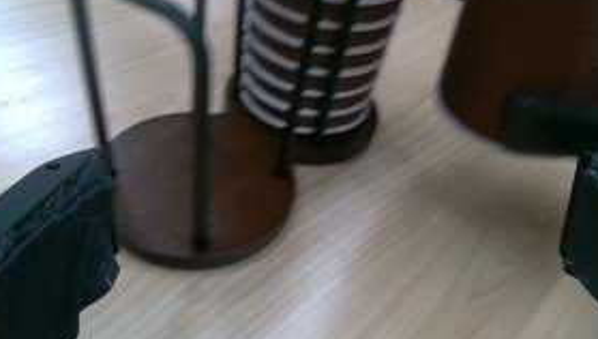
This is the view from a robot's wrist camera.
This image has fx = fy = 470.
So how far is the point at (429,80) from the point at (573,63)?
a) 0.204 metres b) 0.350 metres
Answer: a
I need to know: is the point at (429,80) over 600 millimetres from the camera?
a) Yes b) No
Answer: b
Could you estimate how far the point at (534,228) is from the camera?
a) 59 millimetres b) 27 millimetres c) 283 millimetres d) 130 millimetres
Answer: c
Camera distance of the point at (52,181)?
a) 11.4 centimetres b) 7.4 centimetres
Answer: b
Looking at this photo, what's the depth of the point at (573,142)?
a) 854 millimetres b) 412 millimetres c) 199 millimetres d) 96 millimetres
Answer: c
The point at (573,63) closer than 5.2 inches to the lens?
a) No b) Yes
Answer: a
